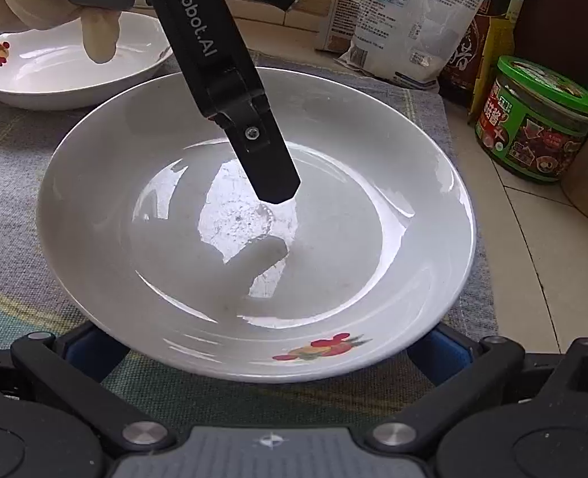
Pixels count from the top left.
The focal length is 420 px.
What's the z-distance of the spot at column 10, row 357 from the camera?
7.5 cm.
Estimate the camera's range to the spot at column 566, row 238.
27.4 cm.
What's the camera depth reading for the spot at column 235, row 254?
16.0 cm.
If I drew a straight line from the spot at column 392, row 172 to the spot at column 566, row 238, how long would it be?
18.8 cm.
